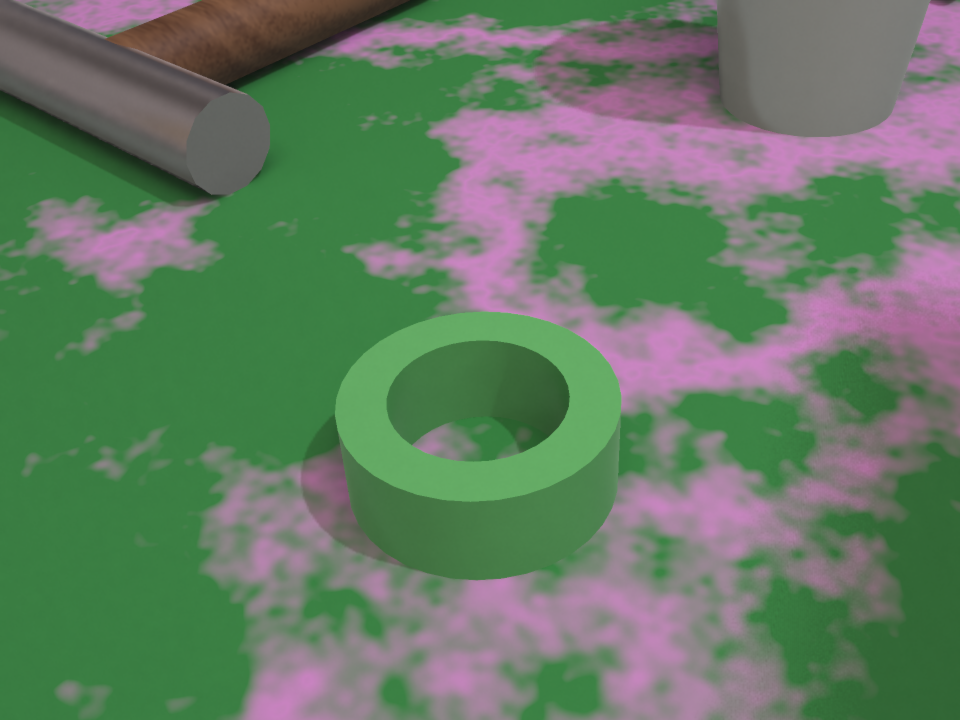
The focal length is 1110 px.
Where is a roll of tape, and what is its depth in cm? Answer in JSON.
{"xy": [480, 498], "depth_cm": 17.5}
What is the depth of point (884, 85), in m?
0.292
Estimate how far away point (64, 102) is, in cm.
30.3
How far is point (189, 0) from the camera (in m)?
0.397
